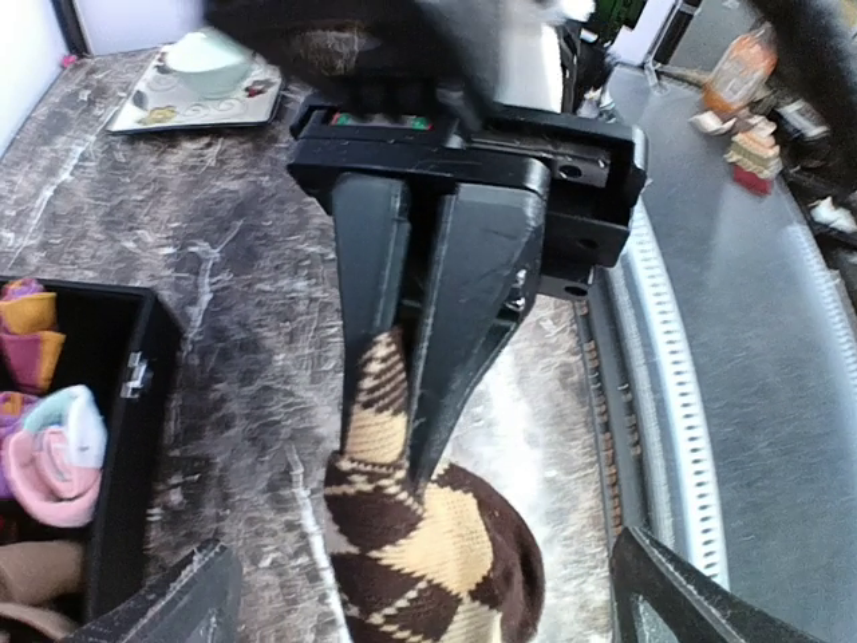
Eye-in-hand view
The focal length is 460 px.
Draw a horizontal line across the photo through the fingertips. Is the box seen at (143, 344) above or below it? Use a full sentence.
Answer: The box seen at (143, 344) appears above the fingertips in the photo.
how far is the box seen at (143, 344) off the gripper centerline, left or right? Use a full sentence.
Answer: In the left-right direction, the box seen at (143, 344) is displaced from the claw by 0.186 metres left.
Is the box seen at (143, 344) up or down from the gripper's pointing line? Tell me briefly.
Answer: Move down.
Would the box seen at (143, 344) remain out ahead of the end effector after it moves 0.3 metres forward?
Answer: No.
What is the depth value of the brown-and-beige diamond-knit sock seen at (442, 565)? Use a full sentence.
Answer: The depth of the brown-and-beige diamond-knit sock seen at (442, 565) is 0.107 metres.
